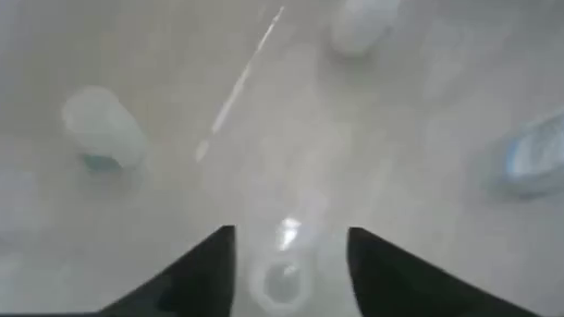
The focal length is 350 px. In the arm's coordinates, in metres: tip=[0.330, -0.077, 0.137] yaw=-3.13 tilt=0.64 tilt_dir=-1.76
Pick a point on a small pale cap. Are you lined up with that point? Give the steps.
Small pale cap: at (281, 282)
Going straight down, the gripper lands at: (249, 261)
Error right in the picture ≈ 0.021 m
Error up in the picture ≈ -0.014 m
Picture right, in the arm's axes = (cos(yaw), sin(yaw)) = (cos(-3.13), sin(-3.13)) = (-1.000, -0.012)
Picture up, in the arm's axes = (-sin(yaw), cos(yaw)) = (0.012, -1.000)
Move = error right · picture right + error up · picture up = 0.021 · (-1.000, -0.012) + (-0.014) · (0.012, -1.000) = (-0.021, 0.014) m
Target = tip + move = (0.330, -0.077) + (-0.021, 0.014) = (0.309, -0.063) m
Length of the move = √((-0.021)² + 0.014²) = 0.025 m
Lined up (within 0.02 m)? 0.025 ≥ 0.02, so no
